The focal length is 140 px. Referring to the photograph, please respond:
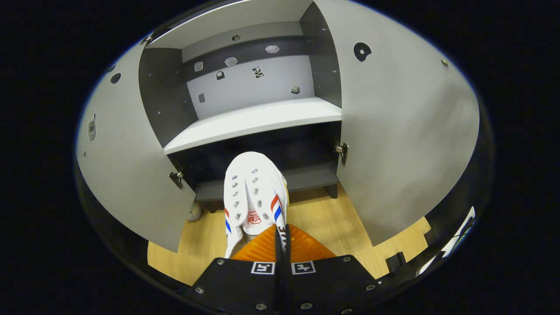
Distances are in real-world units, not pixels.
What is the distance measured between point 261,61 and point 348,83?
0.46m

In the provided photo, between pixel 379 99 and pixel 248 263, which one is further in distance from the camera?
pixel 379 99

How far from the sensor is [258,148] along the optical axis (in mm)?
687

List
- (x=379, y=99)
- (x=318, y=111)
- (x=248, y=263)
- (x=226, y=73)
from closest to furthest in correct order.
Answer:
1. (x=248, y=263)
2. (x=379, y=99)
3. (x=318, y=111)
4. (x=226, y=73)

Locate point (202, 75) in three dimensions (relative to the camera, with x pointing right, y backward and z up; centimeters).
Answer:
(-37.0, -46.5, 45.9)

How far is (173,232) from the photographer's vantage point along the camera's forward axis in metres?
0.28

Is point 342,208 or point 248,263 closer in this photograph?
point 248,263

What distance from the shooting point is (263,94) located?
23.58 inches

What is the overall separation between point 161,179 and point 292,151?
53.5 centimetres

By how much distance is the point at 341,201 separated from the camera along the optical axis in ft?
1.63

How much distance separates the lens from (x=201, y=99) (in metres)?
0.55

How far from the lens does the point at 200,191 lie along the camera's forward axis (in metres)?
0.48

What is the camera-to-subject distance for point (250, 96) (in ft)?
1.96

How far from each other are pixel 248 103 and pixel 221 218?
61.8cm

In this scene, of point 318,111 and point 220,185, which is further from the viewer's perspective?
point 220,185

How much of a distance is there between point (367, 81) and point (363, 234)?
0.51m

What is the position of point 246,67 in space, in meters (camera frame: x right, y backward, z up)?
(-0.158, -0.493, 0.485)

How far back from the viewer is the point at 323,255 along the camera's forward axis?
7.3 cm

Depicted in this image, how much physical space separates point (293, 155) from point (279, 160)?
66 mm

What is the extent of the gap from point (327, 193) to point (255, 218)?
1.554 ft

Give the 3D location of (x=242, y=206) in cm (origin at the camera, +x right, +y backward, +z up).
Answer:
(-4.2, -13.8, -5.6)

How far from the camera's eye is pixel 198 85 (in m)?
0.49

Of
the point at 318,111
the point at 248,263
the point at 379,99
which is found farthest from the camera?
the point at 318,111
